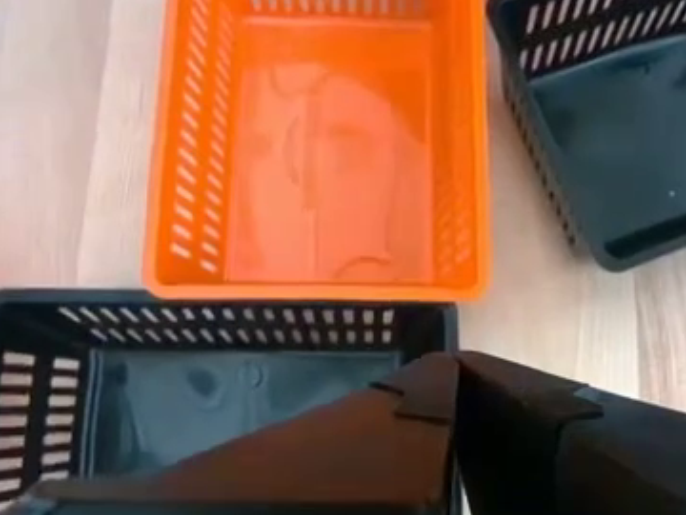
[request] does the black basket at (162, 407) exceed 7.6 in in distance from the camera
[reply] Yes
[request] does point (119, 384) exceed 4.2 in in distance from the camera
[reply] Yes
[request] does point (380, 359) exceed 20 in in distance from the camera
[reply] No
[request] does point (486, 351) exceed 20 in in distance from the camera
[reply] No
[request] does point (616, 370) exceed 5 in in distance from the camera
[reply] Yes
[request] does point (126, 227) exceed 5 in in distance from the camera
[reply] Yes
